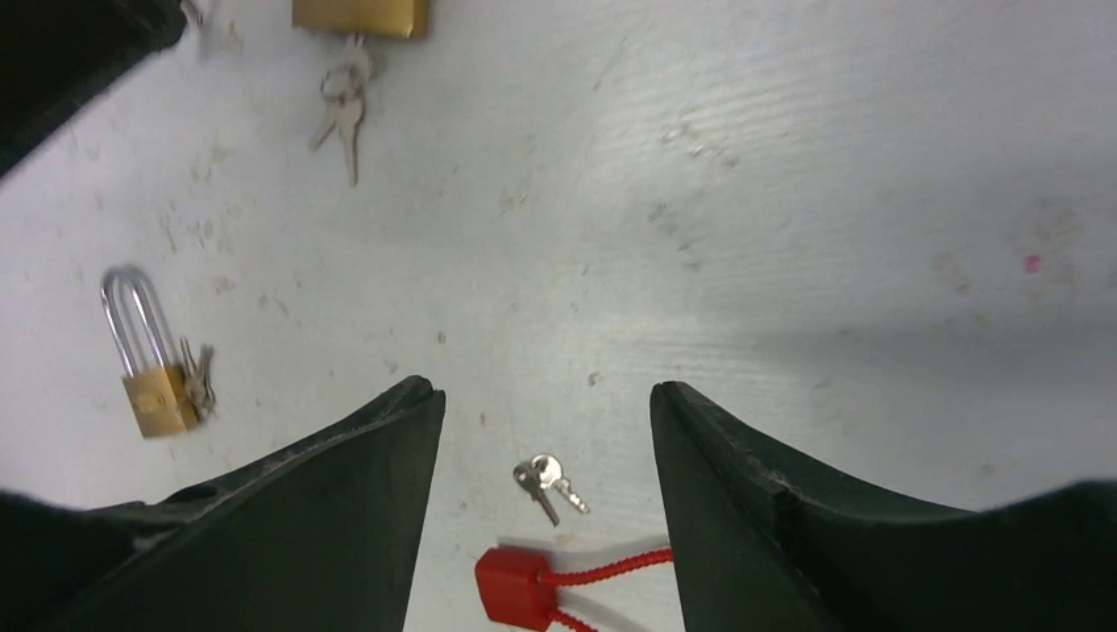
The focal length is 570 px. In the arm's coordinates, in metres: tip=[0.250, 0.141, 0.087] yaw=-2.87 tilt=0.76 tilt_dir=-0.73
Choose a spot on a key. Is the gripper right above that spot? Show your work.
Key: at (524, 474)
Going straight down, the gripper lands at: (644, 313)
Error right in the picture ≈ -0.054 m
Error up in the picture ≈ -0.083 m
Picture right, in the arm's axes = (cos(yaw), sin(yaw)) = (cos(-2.87), sin(-2.87)) = (-0.963, -0.268)
Picture up, in the arm's axes = (-sin(yaw), cos(yaw)) = (0.268, -0.963)
Move = error right * picture right + error up * picture up = -0.054 * (-0.963, -0.268) + (-0.083) * (0.268, -0.963) = (0.030, 0.094) m
New position = tip + move = (0.250, 0.141) + (0.030, 0.094) = (0.280, 0.235) m
Length of the move = sqrt(0.030^2 + 0.094^2) = 0.099 m
Lined up (within 0.02 m)? 0.099 >= 0.02, so no
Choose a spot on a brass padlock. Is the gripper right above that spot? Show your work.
Brass padlock: at (165, 411)
Going straight down, the gripper lands at: (644, 313)
Error right in the picture ≈ -0.315 m
Error up in the picture ≈ -0.099 m
Picture right, in the arm's axes = (cos(yaw), sin(yaw)) = (cos(-2.87), sin(-2.87)) = (-0.963, -0.268)
Picture up, in the arm's axes = (-sin(yaw), cos(yaw)) = (0.268, -0.963)
Move = error right * picture right + error up * picture up = -0.315 * (-0.963, -0.268) + (-0.099) * (0.268, -0.963) = (0.277, 0.180) m
New position = tip + move = (0.250, 0.141) + (0.277, 0.180) = (0.527, 0.321) m
Length of the move = sqrt(0.277^2 + 0.180^2) = 0.330 m
Lined up (within 0.02 m)? 0.330 >= 0.02, so no
